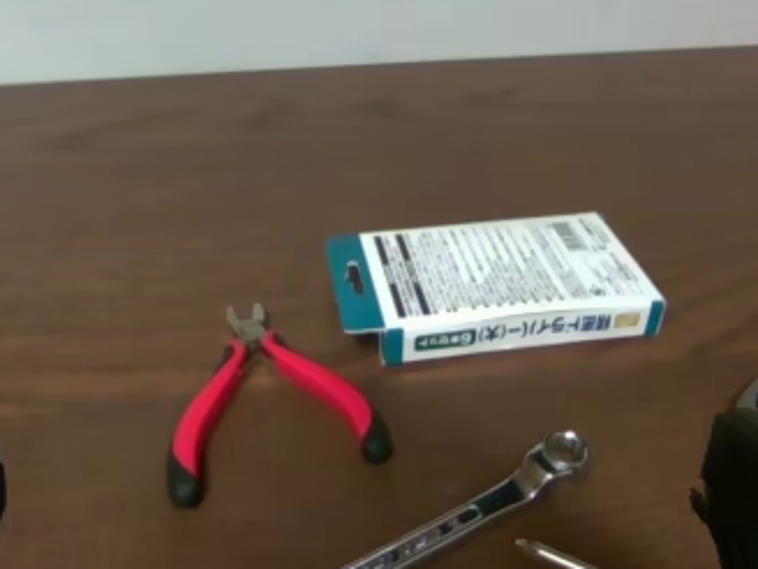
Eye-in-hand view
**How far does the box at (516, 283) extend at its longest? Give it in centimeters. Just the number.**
14.6

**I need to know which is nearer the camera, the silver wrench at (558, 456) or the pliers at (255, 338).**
silver wrench

